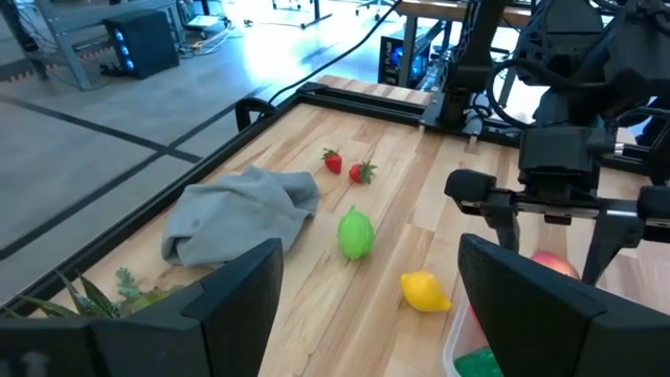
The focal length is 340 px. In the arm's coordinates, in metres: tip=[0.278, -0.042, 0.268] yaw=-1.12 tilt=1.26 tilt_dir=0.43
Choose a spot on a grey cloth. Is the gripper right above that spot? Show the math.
Grey cloth: pixel (240, 214)
Where the gripper would land: below the picture
Error right in the picture ≈ -0.130 m
Error up in the picture ≈ 0.266 m
Picture right, in the arm's axes = (cos(yaw), sin(yaw)) = (cos(-1.12), sin(-1.12)) = (0.436, -0.900)
Picture up, in the arm's axes = (-sin(yaw), cos(yaw)) = (0.900, 0.436)
Move = error right × picture right + error up × picture up = -0.130 × (0.436, -0.900) + 0.266 × (0.900, 0.436) = (0.183, 0.233) m
Target = tip + move = (0.278, -0.042) + (0.183, 0.233) = (0.461, 0.191) m
Length of the move = √(0.183² + 0.233²) = 0.296 m
Lined up (within 0.02 m)? 0.296 ≥ 0.02, so no
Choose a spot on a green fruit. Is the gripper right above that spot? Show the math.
Green fruit: pixel (356, 233)
Where the gripper would land: below the picture
Error right in the picture ≈ 0.026 m
Error up in the picture ≈ 0.242 m
Picture right, in the arm's axes = (cos(yaw), sin(yaw)) = (cos(-1.12), sin(-1.12)) = (0.436, -0.900)
Picture up, in the arm's axes = (-sin(yaw), cos(yaw)) = (0.900, 0.436)
Move = error right × picture right + error up × picture up = 0.026 × (0.436, -0.900) + 0.242 × (0.900, 0.436) = (0.229, 0.082) m
Target = tip + move = (0.278, -0.042) + (0.229, 0.082) = (0.507, 0.040) m
Length of the move = √(0.229² + 0.082²) = 0.243 m
Lined up (within 0.02 m)? 0.243 ≥ 0.02, so no
